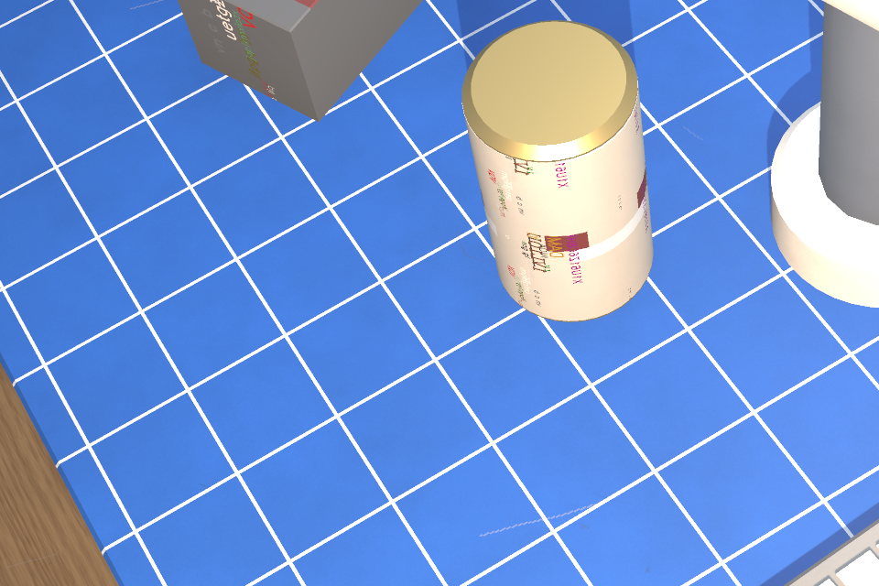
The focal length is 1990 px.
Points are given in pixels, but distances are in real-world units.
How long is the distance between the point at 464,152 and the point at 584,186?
14.6 centimetres

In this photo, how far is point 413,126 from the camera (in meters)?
0.891

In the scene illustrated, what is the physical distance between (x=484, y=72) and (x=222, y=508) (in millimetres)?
207

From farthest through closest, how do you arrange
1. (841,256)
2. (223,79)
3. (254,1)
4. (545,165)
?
(223,79) > (254,1) > (841,256) > (545,165)

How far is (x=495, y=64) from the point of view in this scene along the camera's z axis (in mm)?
747

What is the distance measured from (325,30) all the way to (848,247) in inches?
9.71

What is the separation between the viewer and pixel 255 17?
2.808 feet

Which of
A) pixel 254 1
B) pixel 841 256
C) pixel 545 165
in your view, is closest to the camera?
pixel 545 165

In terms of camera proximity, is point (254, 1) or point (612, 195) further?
point (254, 1)

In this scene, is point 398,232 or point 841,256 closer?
point 841,256

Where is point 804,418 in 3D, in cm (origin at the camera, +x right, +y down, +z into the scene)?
(14.4, 5.0, 78.7)

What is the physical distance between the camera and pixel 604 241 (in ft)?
2.548

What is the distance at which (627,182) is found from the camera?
759 mm

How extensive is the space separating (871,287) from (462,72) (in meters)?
0.219

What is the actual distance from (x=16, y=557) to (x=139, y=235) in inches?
36.41

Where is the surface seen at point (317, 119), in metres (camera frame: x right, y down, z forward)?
(-0.055, -0.078, 0.898)

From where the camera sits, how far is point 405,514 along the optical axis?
79.0 centimetres

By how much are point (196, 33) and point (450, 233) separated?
155mm

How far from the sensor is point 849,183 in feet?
2.541

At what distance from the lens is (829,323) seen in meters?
0.808

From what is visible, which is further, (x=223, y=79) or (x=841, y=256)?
(x=223, y=79)

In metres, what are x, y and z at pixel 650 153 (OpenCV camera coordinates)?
(0.092, -0.061, 0.866)

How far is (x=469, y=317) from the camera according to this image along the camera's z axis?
2.737 feet
